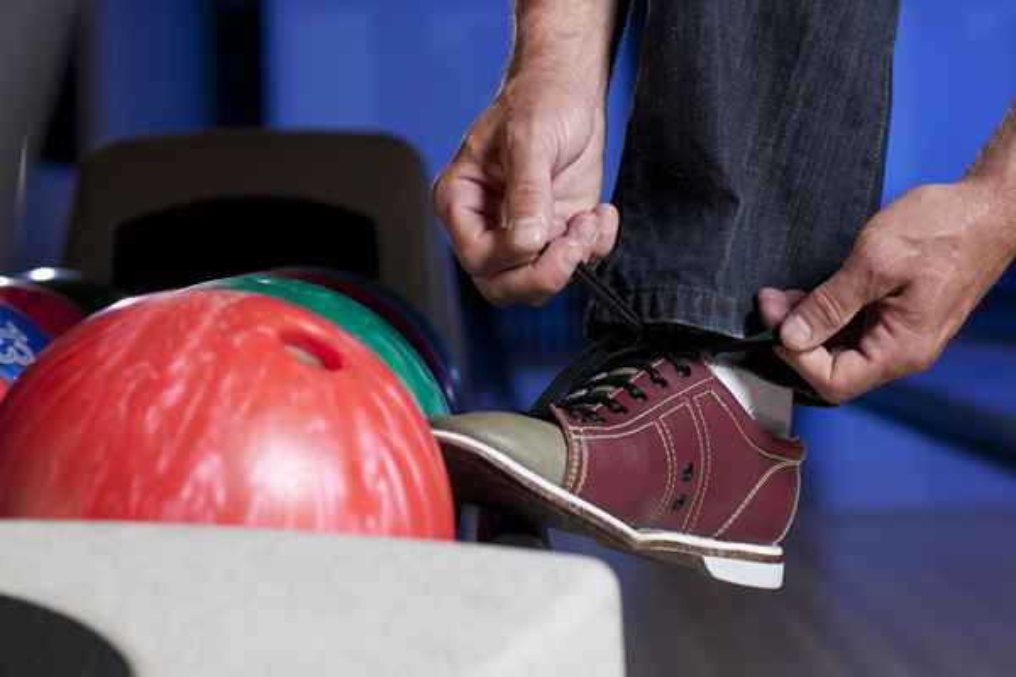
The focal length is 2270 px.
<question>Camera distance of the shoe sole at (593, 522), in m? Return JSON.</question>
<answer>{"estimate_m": 1.47}</answer>
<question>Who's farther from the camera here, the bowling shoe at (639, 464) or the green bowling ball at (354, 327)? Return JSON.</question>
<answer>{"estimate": "green bowling ball"}</answer>
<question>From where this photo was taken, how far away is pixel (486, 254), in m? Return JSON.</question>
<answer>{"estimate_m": 1.53}</answer>
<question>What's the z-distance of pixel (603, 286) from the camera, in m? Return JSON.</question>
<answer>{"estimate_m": 1.55}</answer>
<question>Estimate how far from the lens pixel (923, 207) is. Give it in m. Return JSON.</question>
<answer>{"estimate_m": 1.56}</answer>
